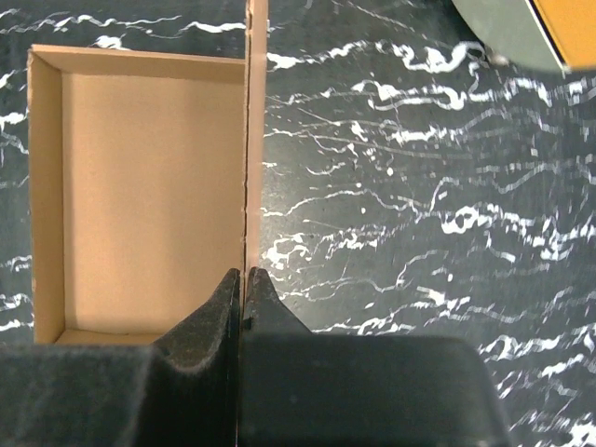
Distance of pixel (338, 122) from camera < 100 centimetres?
Yes.

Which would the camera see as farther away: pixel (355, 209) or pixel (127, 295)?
Pixel (355, 209) sits farther back.

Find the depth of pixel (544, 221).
46.8 centimetres, roughly.

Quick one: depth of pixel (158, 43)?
I'd say 36.6 centimetres.

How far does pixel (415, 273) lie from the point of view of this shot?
Roughly 44.5 centimetres from the viewpoint.

